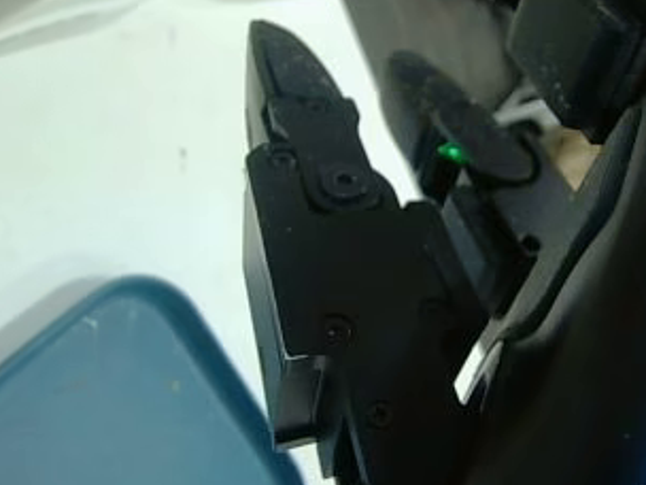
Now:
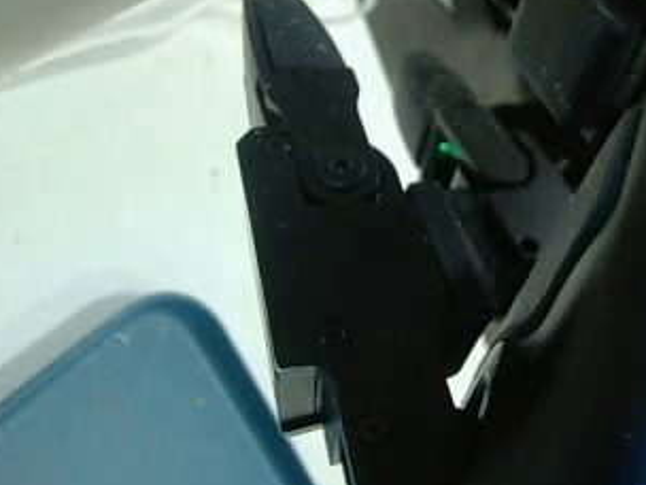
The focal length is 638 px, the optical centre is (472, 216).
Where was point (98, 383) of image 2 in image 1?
[68, 370]
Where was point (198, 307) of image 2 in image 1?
[170, 289]
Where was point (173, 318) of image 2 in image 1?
[144, 300]
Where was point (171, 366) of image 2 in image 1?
[143, 350]
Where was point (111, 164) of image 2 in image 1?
[73, 145]
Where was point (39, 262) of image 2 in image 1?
[0, 248]
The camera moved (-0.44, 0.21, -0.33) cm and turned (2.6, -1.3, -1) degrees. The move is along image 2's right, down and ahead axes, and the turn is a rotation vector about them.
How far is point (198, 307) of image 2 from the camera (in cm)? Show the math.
Match in image 1: (170, 289)
Lens distortion: small
Without the rotation = (170, 289) rotated by (-2.6, 1.3, 1) degrees = (184, 312)
Parallax in x = 184 − 198 = -14 px
Pixels from centre = 184 − 472 = -288 px
Depth = (focal length × move right − pixels from centre × move ahead) ÷ parallax = (638 × (-0.44) − (-288) × (-0.33)) ÷ (-14) = (-280.72 − 95.04) ÷ (-14) = -375.76 ÷ (-14) = 26.8 cm
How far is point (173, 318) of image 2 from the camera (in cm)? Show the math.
Match in image 1: (144, 300)
Lens distortion: small
Without the rotation = (144, 300) rotated by (-2.6, 1.3, 1) degrees = (158, 323)
Parallax in x = 158 − 173 = -15 px
Pixels from centre = 158 − 472 = -314 px
Depth = (focal length × move right − pixels from centre × move ahead) ÷ parallax = (638 × (-0.44) − (-314) × (-0.33)) ÷ (-15) = (-280.72 − 103.62) ÷ (-15) = -384.34 ÷ (-15) = 25.6 cm
